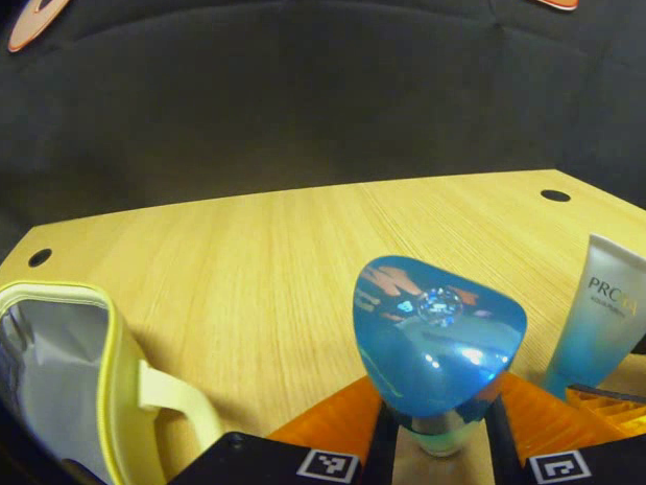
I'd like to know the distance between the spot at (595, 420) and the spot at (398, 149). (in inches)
20.4

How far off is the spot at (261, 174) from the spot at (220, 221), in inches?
4.3

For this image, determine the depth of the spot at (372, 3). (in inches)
13.9

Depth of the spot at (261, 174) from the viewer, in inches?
20.3

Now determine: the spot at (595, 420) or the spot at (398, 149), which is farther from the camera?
spot at (398, 149)

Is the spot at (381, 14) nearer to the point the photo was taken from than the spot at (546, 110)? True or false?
true

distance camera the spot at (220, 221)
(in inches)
18.4

